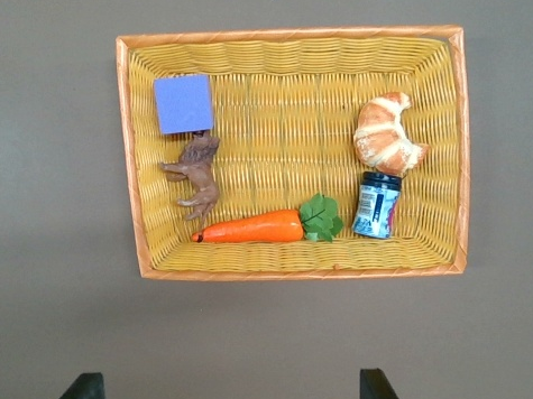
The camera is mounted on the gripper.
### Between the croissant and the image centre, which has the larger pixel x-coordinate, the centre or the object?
the object

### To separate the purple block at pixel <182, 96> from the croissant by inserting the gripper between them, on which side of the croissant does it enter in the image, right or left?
left

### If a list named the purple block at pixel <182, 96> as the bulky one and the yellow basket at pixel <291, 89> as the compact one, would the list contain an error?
yes

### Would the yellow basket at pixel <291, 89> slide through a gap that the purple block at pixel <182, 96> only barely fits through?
no

